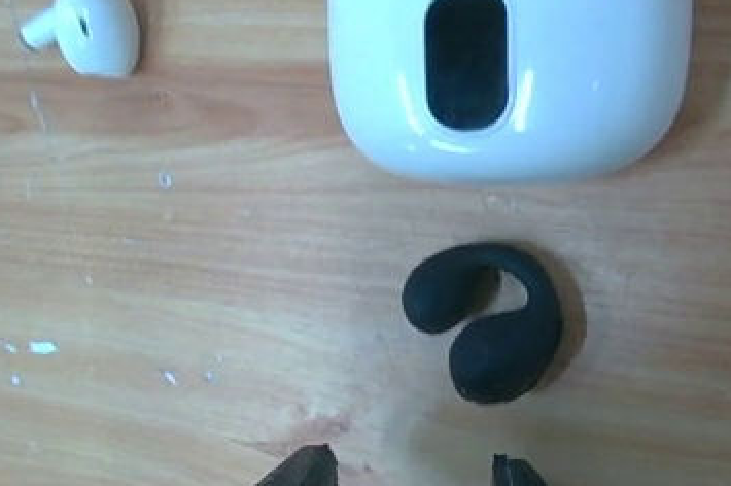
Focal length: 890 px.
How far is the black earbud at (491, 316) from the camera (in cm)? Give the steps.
True span: about 2.5 cm
Edges: (446, 250), (536, 381)
Span in the image = sqrt((536 - 446)^2 + (381 - 250)^2) = 159 px
Distance = focal length * true span / span in the image = 890 * 2.5 / 159 = 14.0 cm
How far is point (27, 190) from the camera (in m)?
0.194
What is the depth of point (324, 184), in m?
0.160
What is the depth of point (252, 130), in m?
0.165
